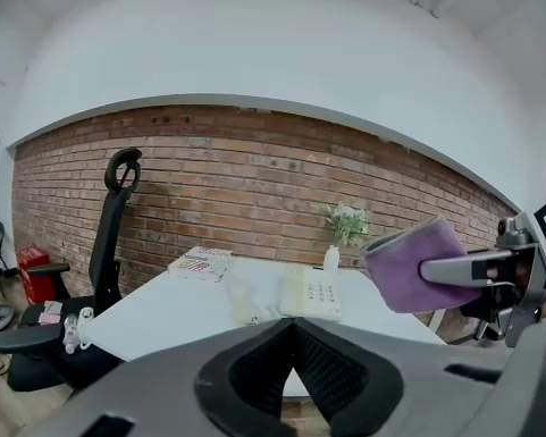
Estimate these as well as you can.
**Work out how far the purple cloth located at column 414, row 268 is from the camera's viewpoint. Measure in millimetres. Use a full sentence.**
Measured from the camera, the purple cloth located at column 414, row 268 is 165 mm away.

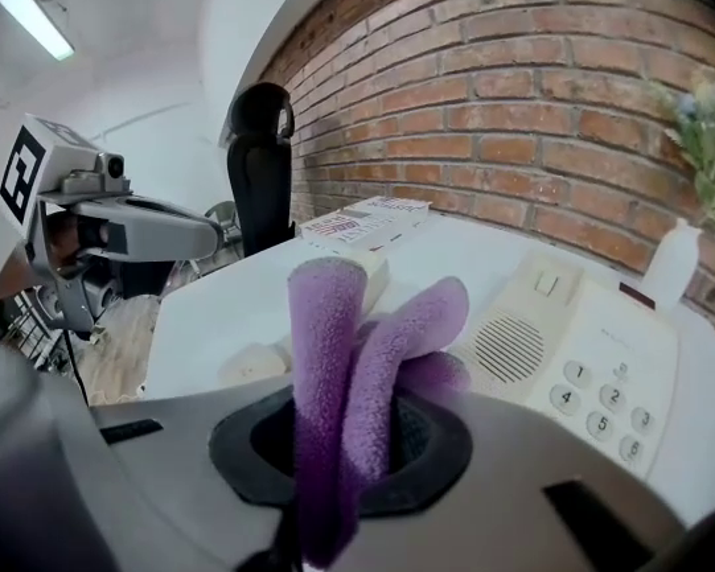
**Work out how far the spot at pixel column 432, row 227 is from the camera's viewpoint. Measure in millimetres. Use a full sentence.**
Measured from the camera, the spot at pixel column 432, row 227 is 391 mm away.

